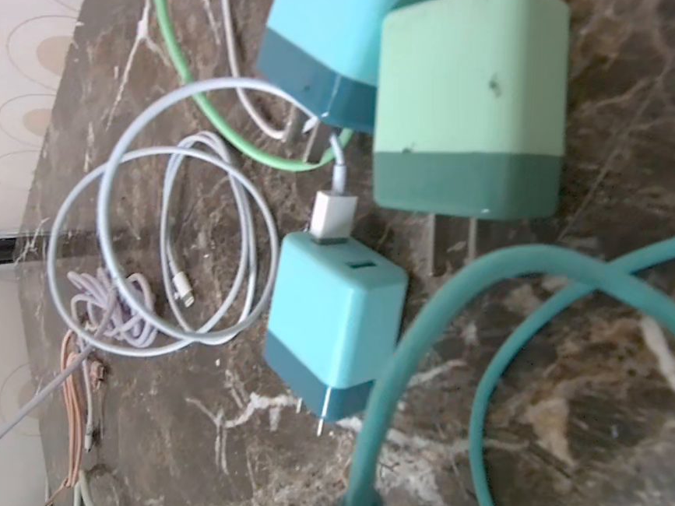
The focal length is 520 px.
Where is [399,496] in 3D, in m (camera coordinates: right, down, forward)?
(0.022, 0.075, 0.174)

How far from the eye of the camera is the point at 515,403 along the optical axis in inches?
5.31

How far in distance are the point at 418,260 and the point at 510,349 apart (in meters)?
0.039

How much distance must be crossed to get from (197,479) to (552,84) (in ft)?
0.942

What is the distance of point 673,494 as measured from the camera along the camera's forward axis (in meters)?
0.106

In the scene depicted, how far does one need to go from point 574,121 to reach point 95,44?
37.9 cm

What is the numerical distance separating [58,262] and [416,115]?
531mm

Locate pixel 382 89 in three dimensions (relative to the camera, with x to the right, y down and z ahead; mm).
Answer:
(12, -37, 127)

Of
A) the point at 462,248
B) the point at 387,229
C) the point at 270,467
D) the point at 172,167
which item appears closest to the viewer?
the point at 462,248

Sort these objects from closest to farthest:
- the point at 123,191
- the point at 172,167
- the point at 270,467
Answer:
the point at 270,467, the point at 172,167, the point at 123,191

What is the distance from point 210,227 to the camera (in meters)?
0.269

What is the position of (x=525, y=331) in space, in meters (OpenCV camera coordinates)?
(0.048, 0.018, 0.130)

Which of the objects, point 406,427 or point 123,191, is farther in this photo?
point 123,191

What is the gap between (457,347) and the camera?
14.9cm

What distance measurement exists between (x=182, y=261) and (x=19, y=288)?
1.964 ft

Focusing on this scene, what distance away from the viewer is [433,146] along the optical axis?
114mm

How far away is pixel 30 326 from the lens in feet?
2.350

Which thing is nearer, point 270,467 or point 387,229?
point 387,229

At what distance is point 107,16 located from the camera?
0.367 meters

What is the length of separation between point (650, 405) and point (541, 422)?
0.028m

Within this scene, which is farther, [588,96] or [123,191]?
[123,191]

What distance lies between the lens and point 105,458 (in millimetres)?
478

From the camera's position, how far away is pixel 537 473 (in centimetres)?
13.1
